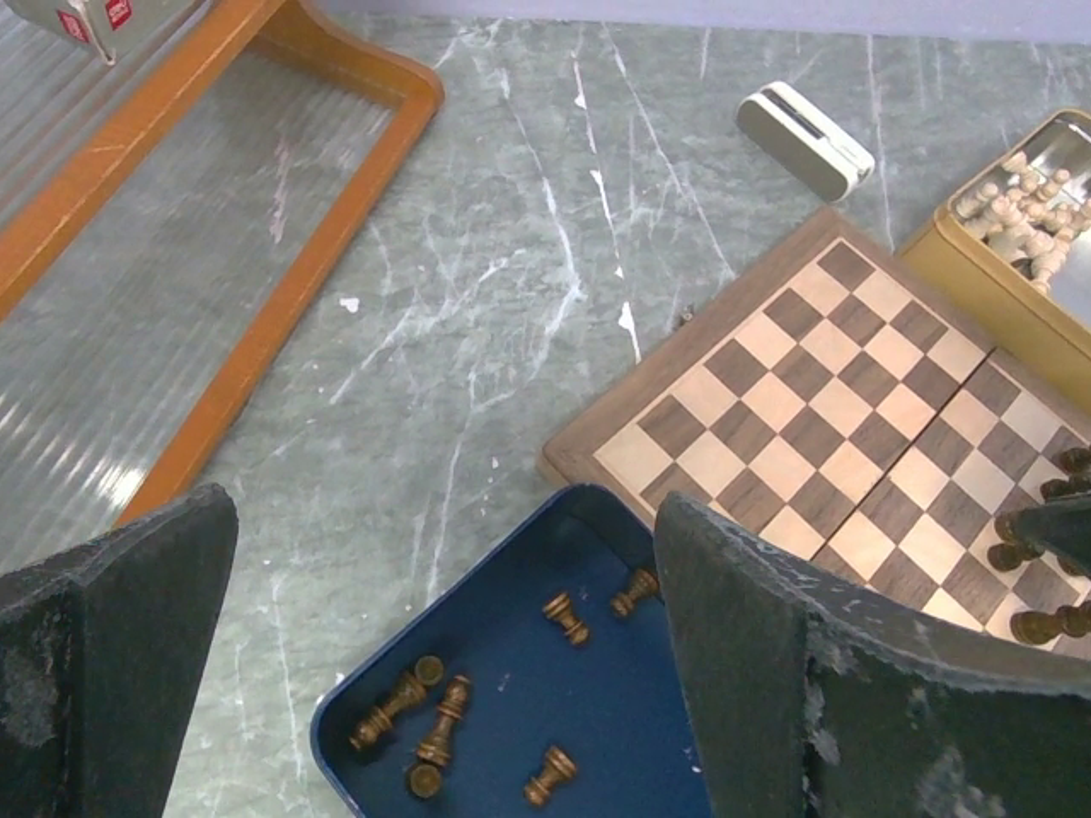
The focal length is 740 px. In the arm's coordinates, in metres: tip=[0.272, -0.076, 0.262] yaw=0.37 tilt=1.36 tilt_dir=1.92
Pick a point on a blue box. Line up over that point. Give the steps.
Blue box: pixel (592, 699)
Spot straight below the gripper: (396, 666)
Gap right in the picture ≈ 0.101 m
Gap up in the picture ≈ -0.011 m
Picture right, in the arm's axes = (cos(yaw), sin(yaw)) = (cos(0.37), sin(0.37)) = (0.932, 0.362)
Picture up, in the arm's axes = (-sin(yaw), cos(yaw)) = (-0.362, 0.932)
Move = gap right × picture right + gap up × picture up = 0.101 × (0.932, 0.362) + (-0.011) × (-0.362, 0.932) = (0.098, 0.026) m
New position = tip + move = (0.272, -0.076) + (0.098, 0.026) = (0.370, -0.050) m
Distance to move = √(0.098² + 0.026²) = 0.101 m
Lined up to begin with (within 0.02 m)? 0.101 ≥ 0.02, so no
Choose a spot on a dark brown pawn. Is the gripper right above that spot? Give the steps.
Dark brown pawn: pixel (556, 774)
Spot straight below the gripper: (396, 666)
Gap right in the picture ≈ 0.079 m
Gap up in the picture ≈ -0.047 m
Picture right, in the arm's axes = (cos(yaw), sin(yaw)) = (cos(0.37), sin(0.37)) = (0.932, 0.362)
Picture up, in the arm's axes = (-sin(yaw), cos(yaw)) = (-0.362, 0.932)
Move = gap right × picture right + gap up × picture up = 0.079 × (0.932, 0.362) + (-0.047) × (-0.362, 0.932) = (0.091, -0.015) m
New position = tip + move = (0.272, -0.076) + (0.091, -0.015) = (0.363, -0.091) m
Distance to move = √(0.091² + (-0.015)²) = 0.092 m
Lined up (within 0.02 m)? 0.092 ≥ 0.02, so no
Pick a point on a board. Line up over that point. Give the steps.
Board: pixel (817, 375)
Spot straight below the gripper: (396, 666)
Gap right in the picture ≈ 0.246 m
Gap up in the picture ≈ 0.175 m
Picture right, in the arm's axes = (cos(yaw), sin(yaw)) = (cos(0.37), sin(0.37)) = (0.932, 0.362)
Picture up, in the arm's axes = (-sin(yaw), cos(yaw)) = (-0.362, 0.932)
Move = gap right × picture right + gap up × picture up = 0.246 × (0.932, 0.362) + 0.175 × (-0.362, 0.932) = (0.166, 0.252) m
New position = tip + move = (0.272, -0.076) + (0.166, 0.252) = (0.438, 0.176) m
Distance to move = √(0.166² + 0.252²) = 0.302 m
Lined up to begin with (within 0.02 m)? 0.302 ≥ 0.02, so no
